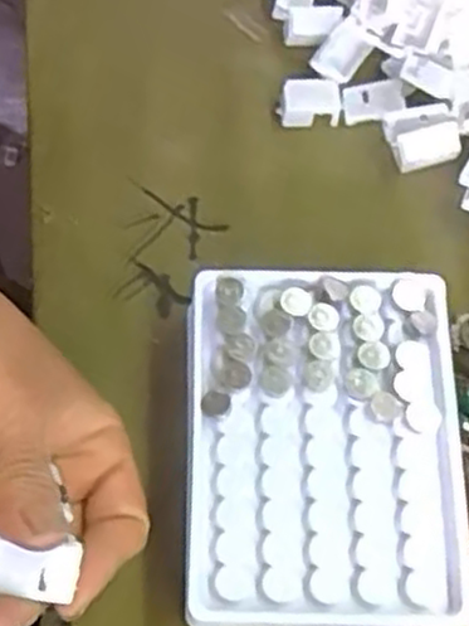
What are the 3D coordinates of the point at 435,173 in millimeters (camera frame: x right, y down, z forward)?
(87, -60, 403)

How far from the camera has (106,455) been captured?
0.306 m

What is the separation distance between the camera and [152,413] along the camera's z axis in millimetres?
361

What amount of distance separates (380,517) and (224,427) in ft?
0.204

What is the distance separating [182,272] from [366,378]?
0.317 feet

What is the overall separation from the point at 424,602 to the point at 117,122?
0.808ft

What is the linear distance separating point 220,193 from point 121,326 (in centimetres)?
7.7

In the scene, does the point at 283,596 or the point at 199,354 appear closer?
the point at 283,596

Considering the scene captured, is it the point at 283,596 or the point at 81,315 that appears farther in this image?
the point at 81,315

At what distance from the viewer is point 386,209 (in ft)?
1.314

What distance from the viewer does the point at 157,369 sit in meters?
0.365

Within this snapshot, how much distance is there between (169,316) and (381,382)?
94 mm

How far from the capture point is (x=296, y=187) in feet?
1.329

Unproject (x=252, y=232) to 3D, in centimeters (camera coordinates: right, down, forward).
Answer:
(0.7, -3.5, 39.5)

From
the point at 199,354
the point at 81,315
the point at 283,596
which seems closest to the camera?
the point at 283,596

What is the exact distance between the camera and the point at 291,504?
0.311 meters

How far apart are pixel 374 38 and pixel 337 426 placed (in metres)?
0.186

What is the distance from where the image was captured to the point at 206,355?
33.6 cm

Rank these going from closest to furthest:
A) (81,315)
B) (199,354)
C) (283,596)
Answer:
(283,596) → (199,354) → (81,315)

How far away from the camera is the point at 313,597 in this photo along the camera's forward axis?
0.977 feet

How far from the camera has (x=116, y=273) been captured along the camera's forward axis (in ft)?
1.254

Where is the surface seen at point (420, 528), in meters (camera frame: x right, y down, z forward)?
(0.064, 0.074, 0.310)
